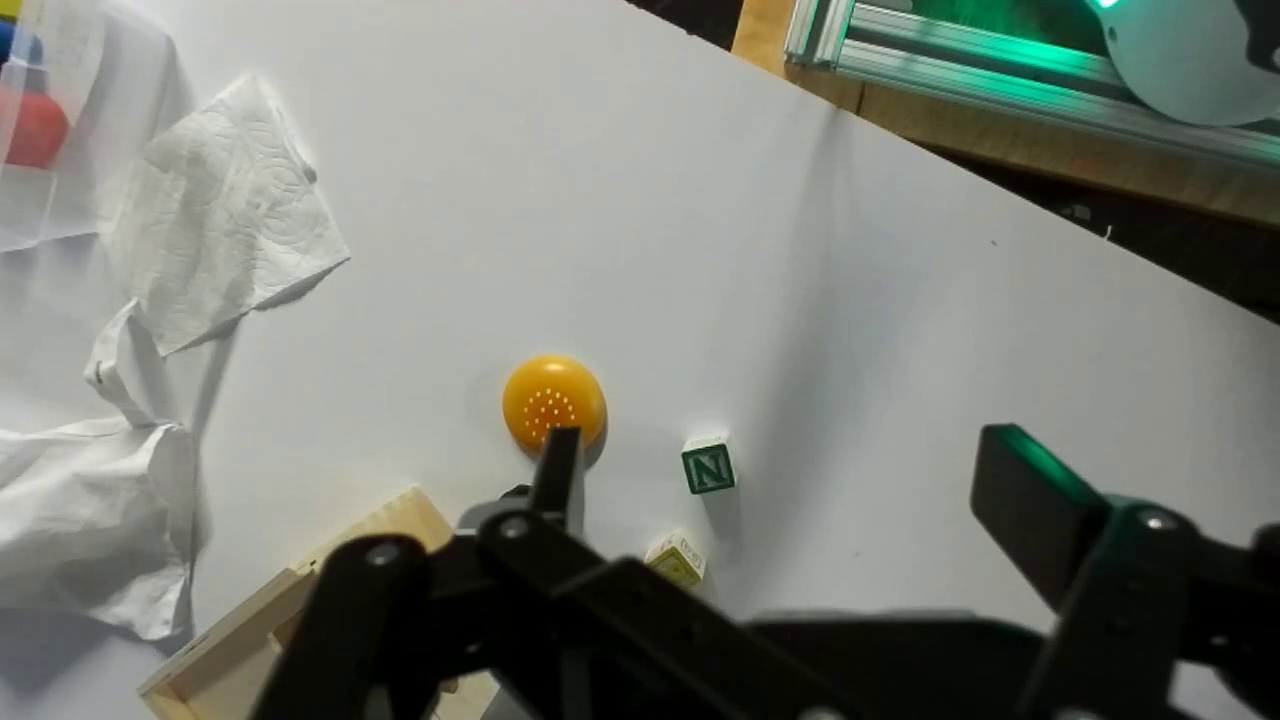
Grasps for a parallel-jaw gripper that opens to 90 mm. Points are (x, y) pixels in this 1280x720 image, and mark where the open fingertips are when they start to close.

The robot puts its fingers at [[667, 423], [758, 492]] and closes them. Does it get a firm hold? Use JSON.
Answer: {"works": true}

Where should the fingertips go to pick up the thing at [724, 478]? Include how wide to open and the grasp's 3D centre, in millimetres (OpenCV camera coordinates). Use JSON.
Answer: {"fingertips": [[675, 464], [749, 449]], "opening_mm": 51, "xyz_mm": [44, 61, 487]}

